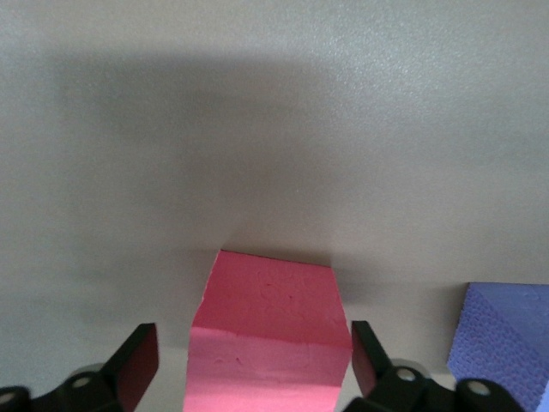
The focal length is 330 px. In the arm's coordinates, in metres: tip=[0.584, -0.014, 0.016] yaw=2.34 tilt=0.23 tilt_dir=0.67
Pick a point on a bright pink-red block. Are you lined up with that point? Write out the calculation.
Bright pink-red block: pixel (269, 347)
Going straight down, the gripper lands at: (254, 328)
Error right in the picture ≈ 0.009 m
Error up in the picture ≈ 0.023 m, ignoring height (the point only appears below the landing spot because of the viewpoint)
Picture right, in the arm's axes = (cos(yaw), sin(yaw)) = (cos(2.34), sin(2.34)) = (-0.696, 0.718)
Picture up, in the arm's axes = (-sin(yaw), cos(yaw)) = (-0.718, -0.696)
Move = error right × picture right + error up × picture up = 0.009 × (-0.696, 0.718) + 0.023 × (-0.718, -0.696) = (-0.023, -0.010) m
Target = tip + move = (0.584, -0.014) + (-0.023, -0.010) = (0.561, -0.024) m
Length of the move = √((-0.023)² + (-0.010)²) = 0.025 m
Lined up (within 0.02 m)? 0.025 ≥ 0.02, so no
